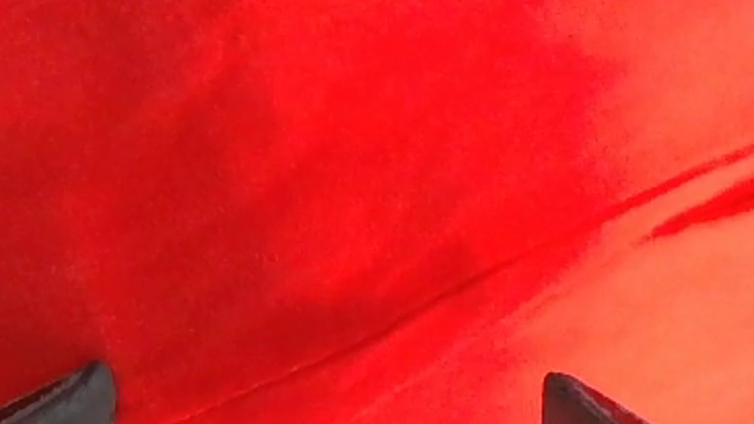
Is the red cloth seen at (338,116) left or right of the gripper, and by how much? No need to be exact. About 3 mm right.
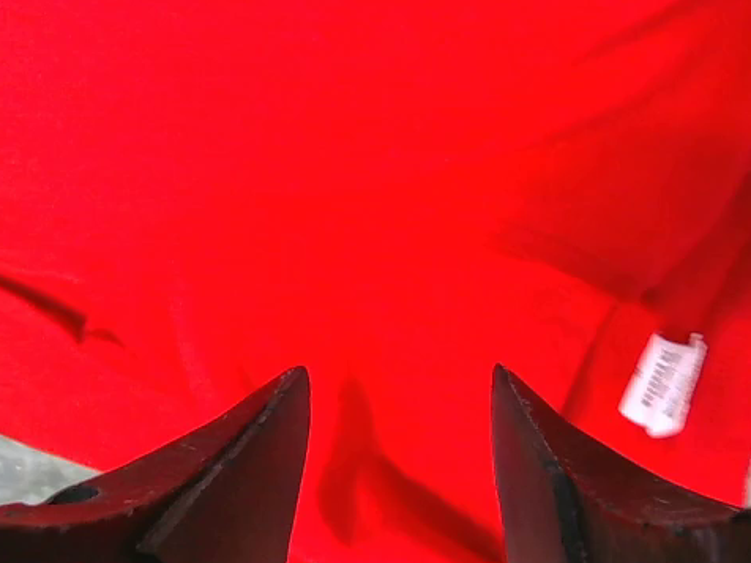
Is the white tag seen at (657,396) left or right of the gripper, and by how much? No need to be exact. About 74 mm right.
